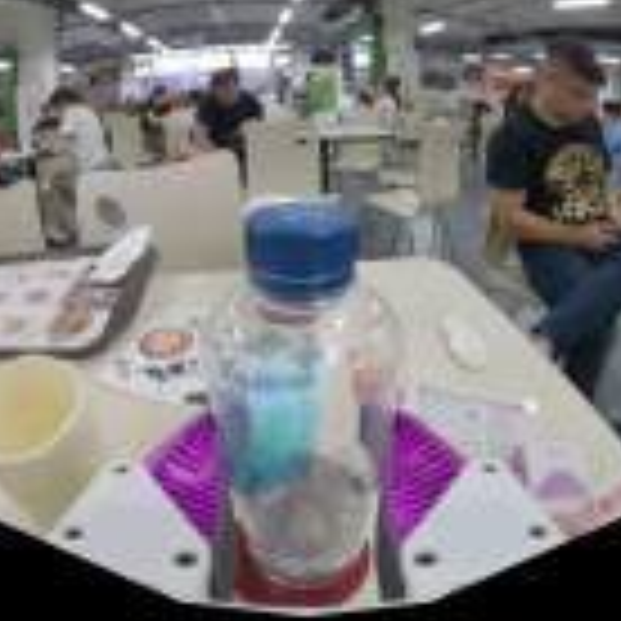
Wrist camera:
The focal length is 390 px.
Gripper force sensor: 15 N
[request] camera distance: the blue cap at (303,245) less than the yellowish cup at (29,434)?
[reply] Yes.
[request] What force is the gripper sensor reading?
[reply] The gripper force sensor reads 15 N.
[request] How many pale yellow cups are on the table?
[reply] There is one pale yellow cup on the table.
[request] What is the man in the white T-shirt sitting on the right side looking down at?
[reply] His T-shirt is black, and he's looking down toward his hands.
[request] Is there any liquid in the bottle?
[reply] Yes, there is some clear liquid in the bottom of it.
